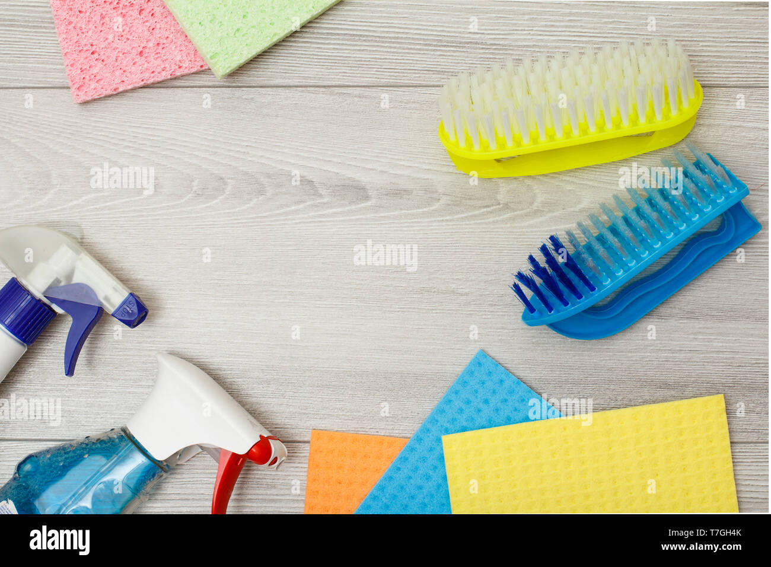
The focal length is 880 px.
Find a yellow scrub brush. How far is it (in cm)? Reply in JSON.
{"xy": [568, 109], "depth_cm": 47.6}
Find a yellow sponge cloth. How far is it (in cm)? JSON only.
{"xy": [599, 462], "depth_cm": 49.4}
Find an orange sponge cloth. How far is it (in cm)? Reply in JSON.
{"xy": [346, 469], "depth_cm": 50.4}
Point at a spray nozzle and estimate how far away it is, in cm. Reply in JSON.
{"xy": [203, 426], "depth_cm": 48.0}
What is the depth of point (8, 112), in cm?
51.3
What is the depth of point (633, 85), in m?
0.475
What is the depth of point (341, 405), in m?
0.508
